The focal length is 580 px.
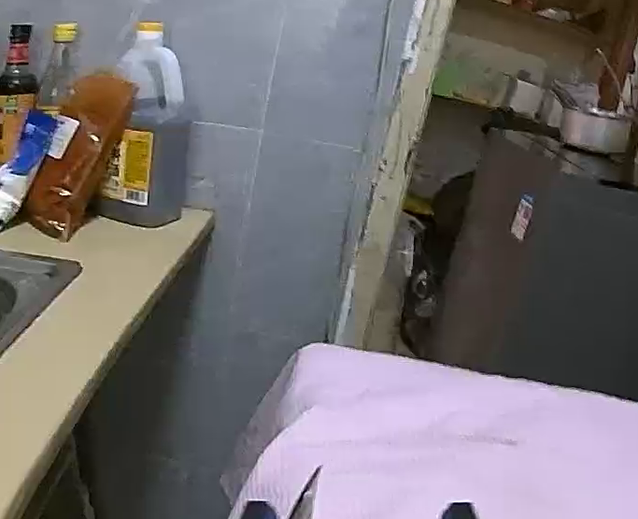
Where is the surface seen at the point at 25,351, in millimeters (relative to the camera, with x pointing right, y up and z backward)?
(-245, -66, -431)

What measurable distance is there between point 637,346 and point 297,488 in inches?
46.88

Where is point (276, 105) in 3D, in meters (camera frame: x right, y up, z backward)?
(-0.057, 0.205, -0.743)

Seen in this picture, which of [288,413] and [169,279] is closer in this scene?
[288,413]

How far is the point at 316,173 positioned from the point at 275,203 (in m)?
0.07

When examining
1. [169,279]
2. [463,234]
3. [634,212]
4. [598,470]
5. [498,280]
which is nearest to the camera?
[598,470]

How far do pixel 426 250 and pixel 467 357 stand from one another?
1.535 ft

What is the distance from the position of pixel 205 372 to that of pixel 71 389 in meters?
0.50

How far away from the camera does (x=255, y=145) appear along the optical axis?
2.501 ft

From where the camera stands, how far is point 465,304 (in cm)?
151.7

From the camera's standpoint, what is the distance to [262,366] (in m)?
0.88

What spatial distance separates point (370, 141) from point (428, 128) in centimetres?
129.8

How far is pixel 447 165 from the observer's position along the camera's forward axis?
200.9cm

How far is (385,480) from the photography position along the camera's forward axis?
364mm

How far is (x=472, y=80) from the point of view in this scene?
1.92m

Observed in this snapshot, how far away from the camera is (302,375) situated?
1.579 ft

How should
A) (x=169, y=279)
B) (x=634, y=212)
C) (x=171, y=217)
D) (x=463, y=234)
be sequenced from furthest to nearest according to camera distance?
(x=463, y=234)
(x=634, y=212)
(x=171, y=217)
(x=169, y=279)

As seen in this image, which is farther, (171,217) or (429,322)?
(429,322)

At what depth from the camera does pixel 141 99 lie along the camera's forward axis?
0.66 m

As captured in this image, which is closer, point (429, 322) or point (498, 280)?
point (498, 280)

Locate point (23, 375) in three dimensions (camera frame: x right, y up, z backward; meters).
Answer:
(-0.232, -0.080, -0.401)

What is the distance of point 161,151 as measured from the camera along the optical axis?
677 mm

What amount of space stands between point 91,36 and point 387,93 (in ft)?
1.35
